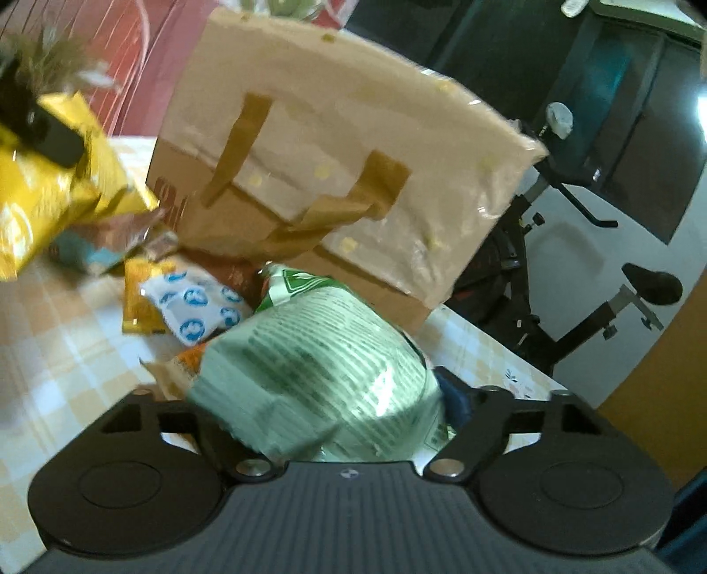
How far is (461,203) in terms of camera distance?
18.2cm

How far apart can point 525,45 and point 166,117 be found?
6.364ft

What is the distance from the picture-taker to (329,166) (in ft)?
0.662

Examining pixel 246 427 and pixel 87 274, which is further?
pixel 87 274

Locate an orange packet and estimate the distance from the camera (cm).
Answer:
(142, 300), 18.8 cm

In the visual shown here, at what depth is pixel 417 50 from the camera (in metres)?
1.208

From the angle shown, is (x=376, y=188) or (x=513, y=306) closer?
(x=376, y=188)

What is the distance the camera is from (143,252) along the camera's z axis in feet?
0.777

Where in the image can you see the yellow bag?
[49,186]

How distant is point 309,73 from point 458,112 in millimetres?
101

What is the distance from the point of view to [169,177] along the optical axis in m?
0.256

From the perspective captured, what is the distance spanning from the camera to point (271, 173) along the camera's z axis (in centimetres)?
21.6

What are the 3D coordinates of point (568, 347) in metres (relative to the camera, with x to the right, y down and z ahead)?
(0.739, 0.187, 0.924)

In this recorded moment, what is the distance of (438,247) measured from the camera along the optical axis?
19.6 centimetres

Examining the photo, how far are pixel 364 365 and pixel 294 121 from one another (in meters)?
0.181

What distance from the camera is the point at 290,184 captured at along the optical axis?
21.3 cm

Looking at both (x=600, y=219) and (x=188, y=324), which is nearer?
(x=188, y=324)

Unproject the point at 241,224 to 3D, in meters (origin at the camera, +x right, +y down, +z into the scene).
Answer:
(-0.080, -0.050, 0.232)

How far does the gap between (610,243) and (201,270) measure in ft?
4.763

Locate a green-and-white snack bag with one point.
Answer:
(318, 358)
